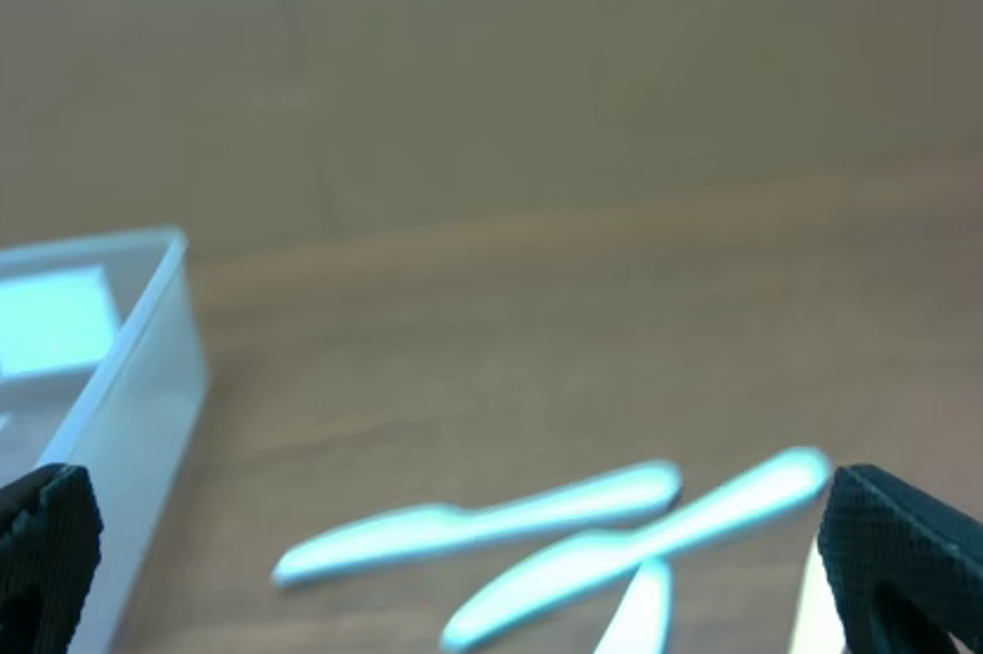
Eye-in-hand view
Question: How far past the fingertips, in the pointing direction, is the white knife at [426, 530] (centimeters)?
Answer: 17.8

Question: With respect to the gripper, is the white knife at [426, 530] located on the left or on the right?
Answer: left

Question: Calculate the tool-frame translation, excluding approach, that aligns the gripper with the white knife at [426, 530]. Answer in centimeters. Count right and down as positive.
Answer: (-1.1, 18.8)

